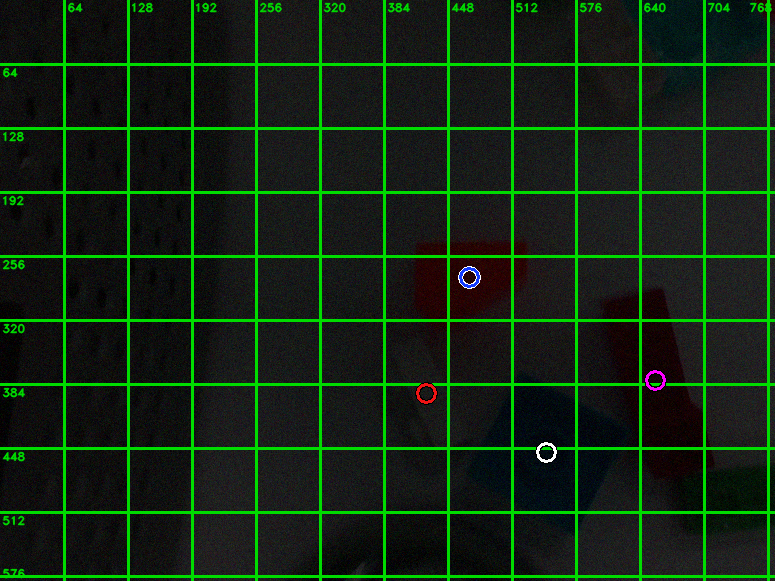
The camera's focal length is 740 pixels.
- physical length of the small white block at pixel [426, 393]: 3.1cm
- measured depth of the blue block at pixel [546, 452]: 19.5cm
